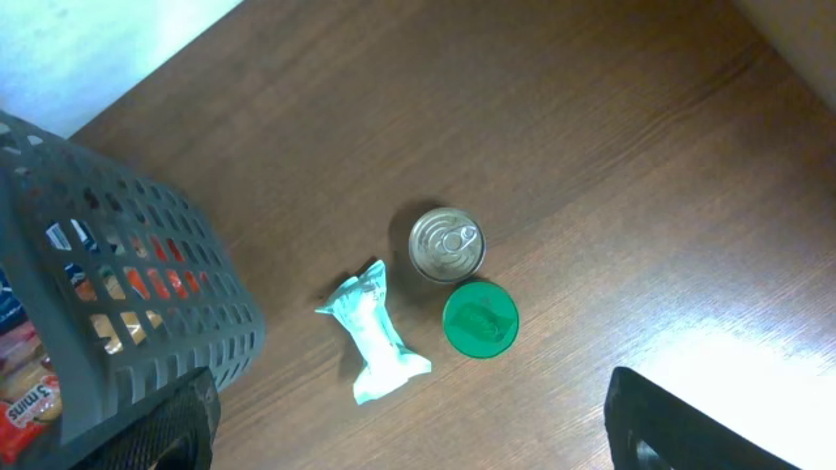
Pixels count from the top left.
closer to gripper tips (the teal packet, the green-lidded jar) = The green-lidded jar
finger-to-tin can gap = 33.1 cm
